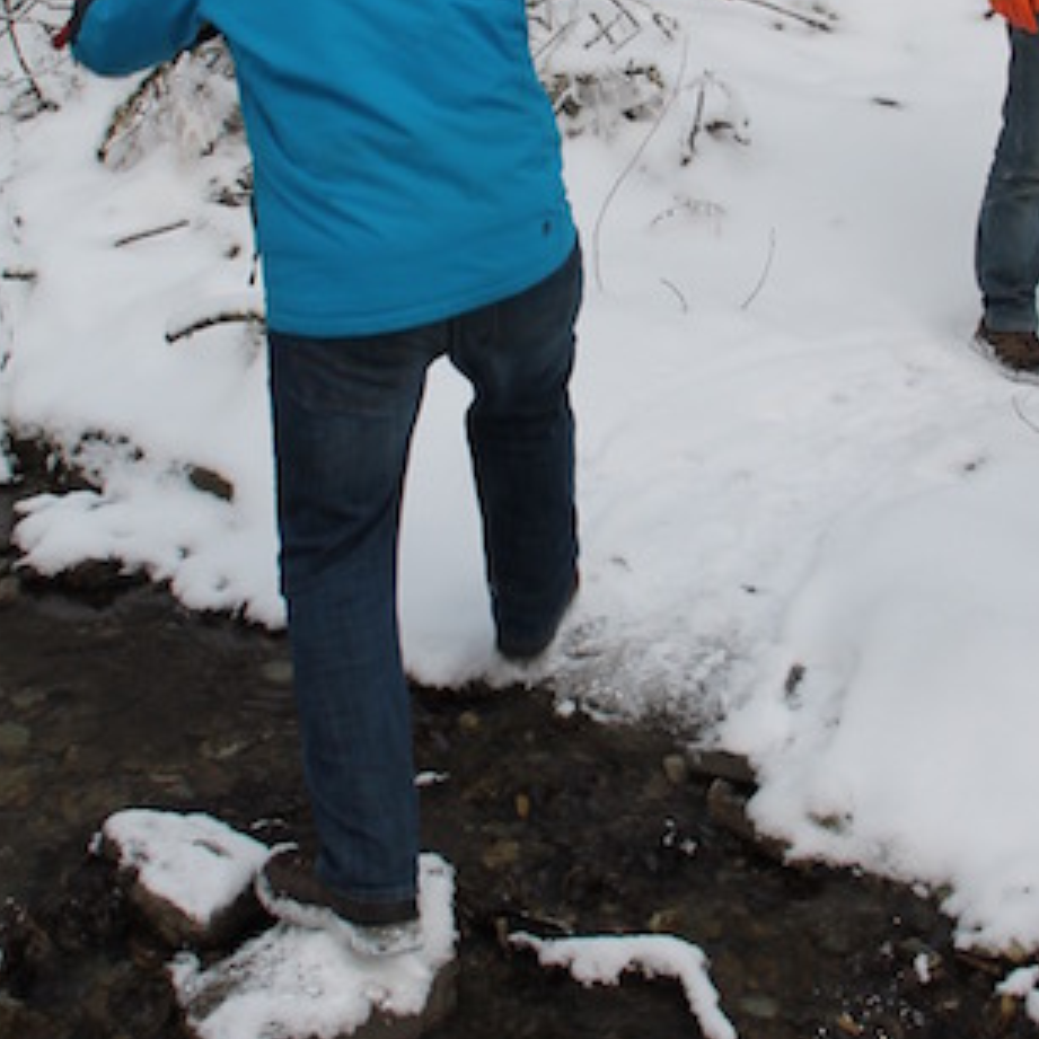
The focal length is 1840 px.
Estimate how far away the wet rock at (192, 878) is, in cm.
307.8
